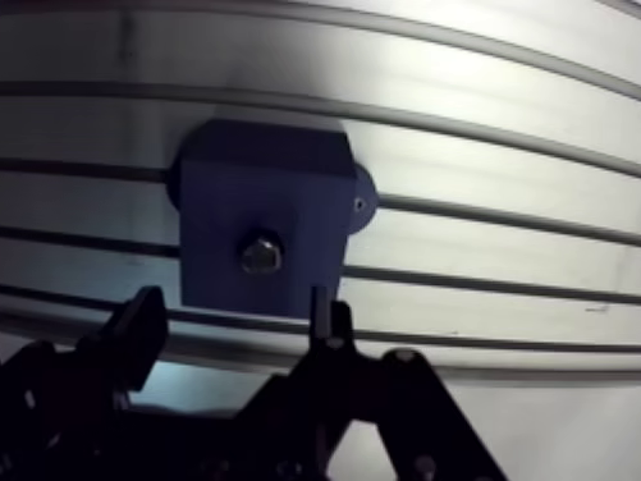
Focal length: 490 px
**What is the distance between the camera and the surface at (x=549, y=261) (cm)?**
30.6

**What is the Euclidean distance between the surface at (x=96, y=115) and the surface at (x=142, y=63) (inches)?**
1.7

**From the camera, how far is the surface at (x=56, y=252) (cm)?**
29.6

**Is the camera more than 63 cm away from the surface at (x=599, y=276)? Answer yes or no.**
no

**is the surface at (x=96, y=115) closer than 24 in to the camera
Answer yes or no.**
yes

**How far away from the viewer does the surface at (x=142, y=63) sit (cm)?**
24.1

